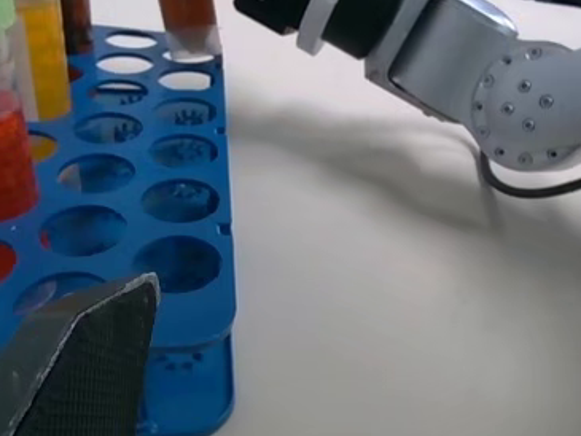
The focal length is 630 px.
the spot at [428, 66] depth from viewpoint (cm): 29.9
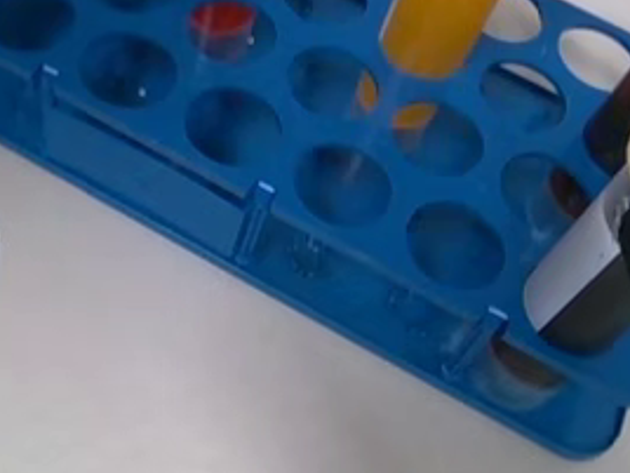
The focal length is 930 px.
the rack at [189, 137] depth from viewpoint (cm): 25.7
